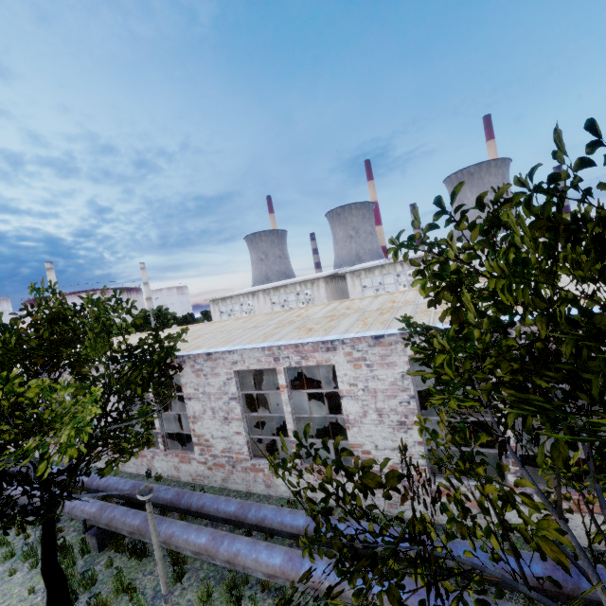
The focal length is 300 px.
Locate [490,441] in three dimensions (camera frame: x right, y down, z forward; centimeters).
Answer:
(662, 488, 1066)

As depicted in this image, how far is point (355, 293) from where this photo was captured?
3105 centimetres

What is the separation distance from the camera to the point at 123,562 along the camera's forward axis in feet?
27.3

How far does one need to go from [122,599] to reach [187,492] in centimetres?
241

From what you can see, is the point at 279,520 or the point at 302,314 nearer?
the point at 279,520

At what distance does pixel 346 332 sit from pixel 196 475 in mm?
8370

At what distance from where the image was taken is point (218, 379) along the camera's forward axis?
1059 cm

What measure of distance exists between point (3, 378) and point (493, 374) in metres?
6.31

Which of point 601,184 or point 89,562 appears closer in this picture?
point 601,184

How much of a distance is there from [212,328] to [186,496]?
328 inches

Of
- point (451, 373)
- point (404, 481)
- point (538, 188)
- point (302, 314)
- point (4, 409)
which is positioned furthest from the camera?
point (302, 314)

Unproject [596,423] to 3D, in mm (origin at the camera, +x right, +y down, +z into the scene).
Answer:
(1524, 628, 1576)

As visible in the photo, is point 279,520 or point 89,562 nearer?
point 279,520

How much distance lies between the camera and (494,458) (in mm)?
8148

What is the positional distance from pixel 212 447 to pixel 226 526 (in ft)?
8.82

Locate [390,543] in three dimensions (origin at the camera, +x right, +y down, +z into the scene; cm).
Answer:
(87, 238, 301)

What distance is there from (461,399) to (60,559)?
40.6ft

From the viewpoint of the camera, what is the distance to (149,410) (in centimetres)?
770

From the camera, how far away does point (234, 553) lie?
6465 millimetres

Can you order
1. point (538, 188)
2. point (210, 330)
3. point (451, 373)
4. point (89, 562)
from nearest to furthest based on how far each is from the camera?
point (538, 188), point (451, 373), point (89, 562), point (210, 330)

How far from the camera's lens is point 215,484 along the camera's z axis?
36.7ft

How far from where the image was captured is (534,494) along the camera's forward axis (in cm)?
677

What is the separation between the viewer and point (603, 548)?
6.32m
